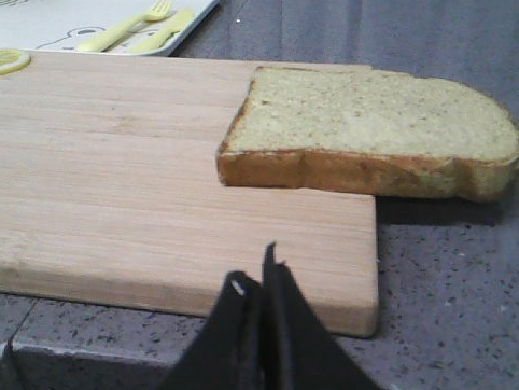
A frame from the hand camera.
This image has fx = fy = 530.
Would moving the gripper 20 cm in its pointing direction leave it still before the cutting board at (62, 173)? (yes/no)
no
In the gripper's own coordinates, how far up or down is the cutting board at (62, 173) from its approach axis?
down 2.7 cm
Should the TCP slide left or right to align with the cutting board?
left
